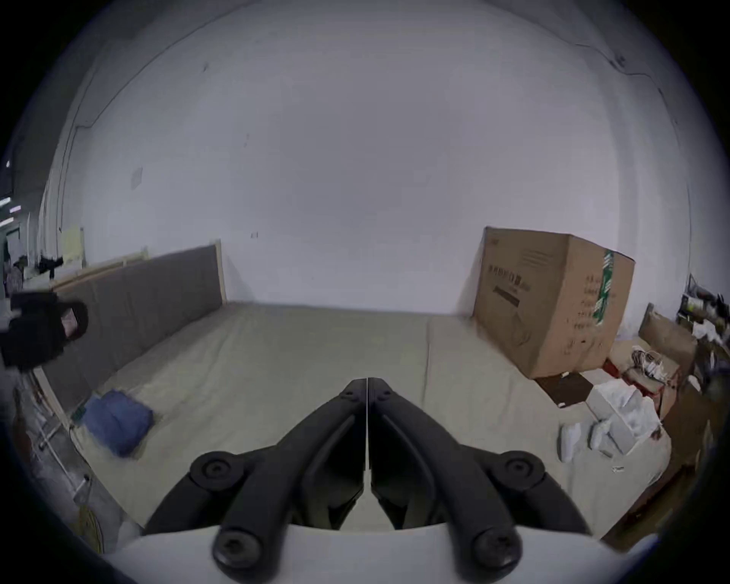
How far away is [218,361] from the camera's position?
1.996 feet

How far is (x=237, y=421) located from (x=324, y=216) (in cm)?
94.7

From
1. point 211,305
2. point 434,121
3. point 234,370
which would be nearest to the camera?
point 234,370

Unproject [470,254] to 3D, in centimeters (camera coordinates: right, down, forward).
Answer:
(56.0, -20.2, 105.4)

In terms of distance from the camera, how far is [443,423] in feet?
1.44

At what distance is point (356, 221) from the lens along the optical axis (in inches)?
40.91

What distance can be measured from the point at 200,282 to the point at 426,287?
3.984 feet

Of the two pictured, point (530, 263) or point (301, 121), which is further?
point (301, 121)

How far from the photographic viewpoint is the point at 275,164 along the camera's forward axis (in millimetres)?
960

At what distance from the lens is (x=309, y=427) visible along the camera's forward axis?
2.59 inches

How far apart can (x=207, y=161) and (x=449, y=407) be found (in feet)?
5.58

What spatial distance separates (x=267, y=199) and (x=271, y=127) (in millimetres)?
427

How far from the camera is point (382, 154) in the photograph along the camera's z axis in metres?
0.93

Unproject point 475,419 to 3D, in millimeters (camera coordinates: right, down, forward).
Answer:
(282, 323, 442)

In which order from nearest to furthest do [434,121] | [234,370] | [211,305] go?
[234,370] → [434,121] → [211,305]

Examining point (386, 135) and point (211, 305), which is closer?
point (386, 135)

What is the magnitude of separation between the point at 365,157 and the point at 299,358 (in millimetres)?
950

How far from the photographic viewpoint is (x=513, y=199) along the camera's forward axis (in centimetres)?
93.7

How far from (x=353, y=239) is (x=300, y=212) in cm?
31.1

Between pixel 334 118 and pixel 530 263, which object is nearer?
pixel 530 263

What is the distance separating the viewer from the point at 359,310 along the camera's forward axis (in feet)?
3.73

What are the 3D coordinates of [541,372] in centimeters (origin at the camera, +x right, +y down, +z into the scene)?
(62.0, 28.1, 55.8)

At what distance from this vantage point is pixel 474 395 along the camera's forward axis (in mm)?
525
